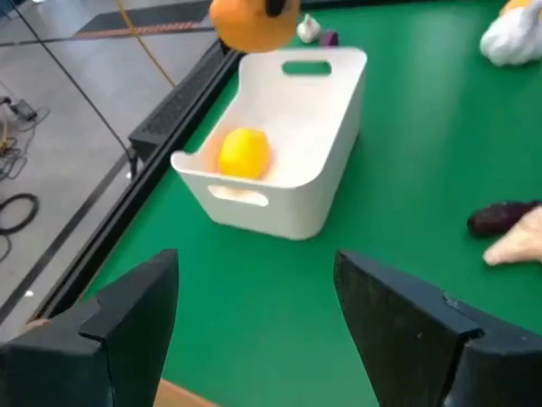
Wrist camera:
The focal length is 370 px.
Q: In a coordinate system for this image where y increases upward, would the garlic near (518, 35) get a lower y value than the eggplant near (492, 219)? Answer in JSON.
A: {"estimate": "no"}
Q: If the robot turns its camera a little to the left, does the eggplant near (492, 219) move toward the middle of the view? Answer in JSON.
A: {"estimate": "no"}
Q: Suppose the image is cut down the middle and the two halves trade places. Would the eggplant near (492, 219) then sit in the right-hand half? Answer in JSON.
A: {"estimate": "no"}
